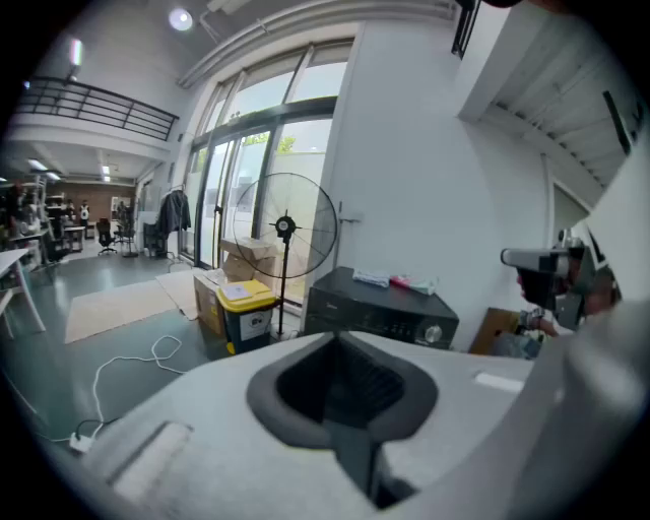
### How far back from the lens is pixel (191, 208)?
91.4 inches

### distance from camera to pixel (256, 299)?
37.2 inches

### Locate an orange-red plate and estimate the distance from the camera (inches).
not in frame

### Locate any machine and estimate the distance from the camera (inches).
(380, 312), 19.6 inches

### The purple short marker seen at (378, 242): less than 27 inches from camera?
not visible

